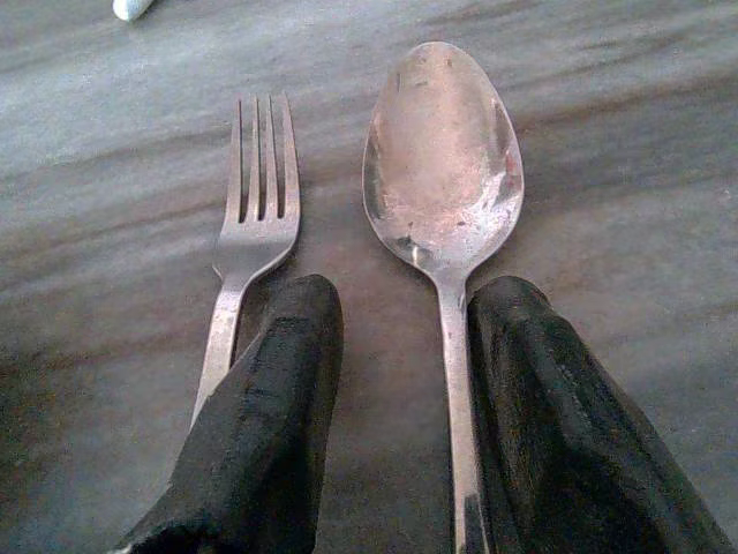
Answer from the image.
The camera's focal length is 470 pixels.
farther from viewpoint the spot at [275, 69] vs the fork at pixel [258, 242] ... the spot at [275, 69]
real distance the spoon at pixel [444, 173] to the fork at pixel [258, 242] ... 2.1in
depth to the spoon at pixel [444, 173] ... 4.9in
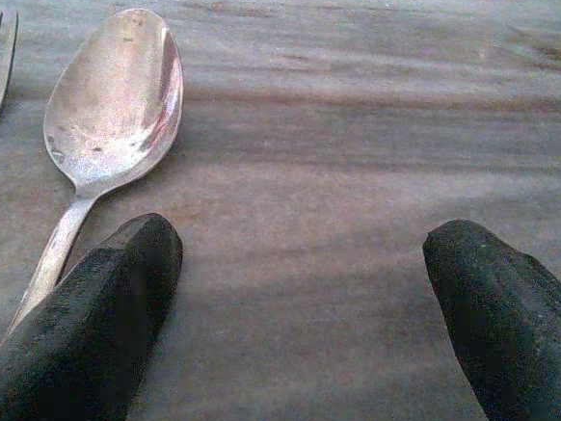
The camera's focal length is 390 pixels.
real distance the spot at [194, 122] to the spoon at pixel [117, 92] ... 1.0in
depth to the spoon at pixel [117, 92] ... 4.8in
